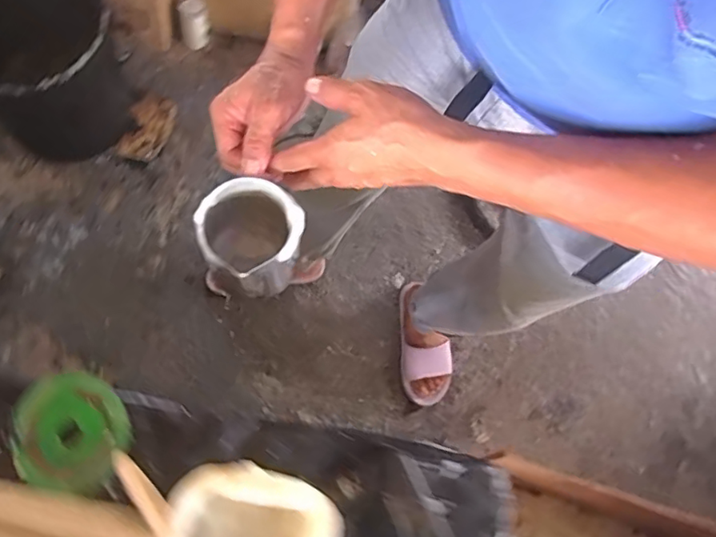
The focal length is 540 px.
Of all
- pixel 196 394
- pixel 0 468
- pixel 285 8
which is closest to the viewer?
pixel 0 468

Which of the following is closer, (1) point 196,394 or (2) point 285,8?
(2) point 285,8

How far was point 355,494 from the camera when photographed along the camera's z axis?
17.58 inches

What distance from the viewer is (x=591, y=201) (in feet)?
1.224

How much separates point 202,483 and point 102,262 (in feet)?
3.003

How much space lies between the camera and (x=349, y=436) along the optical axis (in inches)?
18.21

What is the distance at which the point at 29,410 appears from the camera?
0.405 m

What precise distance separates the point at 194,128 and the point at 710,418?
133.3cm

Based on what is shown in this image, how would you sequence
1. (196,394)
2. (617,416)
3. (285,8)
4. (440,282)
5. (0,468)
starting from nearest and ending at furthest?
(0,468), (285,8), (440,282), (196,394), (617,416)

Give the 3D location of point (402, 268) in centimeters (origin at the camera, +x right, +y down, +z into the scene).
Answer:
(8.9, 0.1, 130.1)

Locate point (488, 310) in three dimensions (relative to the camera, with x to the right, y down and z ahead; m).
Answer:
(0.167, 0.057, 0.785)

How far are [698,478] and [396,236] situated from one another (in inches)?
31.39

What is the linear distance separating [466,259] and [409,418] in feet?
1.469

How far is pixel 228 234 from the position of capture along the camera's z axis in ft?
1.699

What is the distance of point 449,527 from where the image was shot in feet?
1.476

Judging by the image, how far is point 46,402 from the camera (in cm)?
41.1

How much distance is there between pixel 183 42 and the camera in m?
1.339

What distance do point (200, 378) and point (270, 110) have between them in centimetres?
81.2

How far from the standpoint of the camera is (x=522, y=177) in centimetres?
38.0

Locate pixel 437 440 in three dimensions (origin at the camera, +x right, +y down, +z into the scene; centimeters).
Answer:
(15.4, 36.8, 121.0)

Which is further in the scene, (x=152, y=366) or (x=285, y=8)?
(x=152, y=366)

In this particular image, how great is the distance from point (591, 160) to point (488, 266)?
1.334 feet

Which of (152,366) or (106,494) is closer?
(106,494)
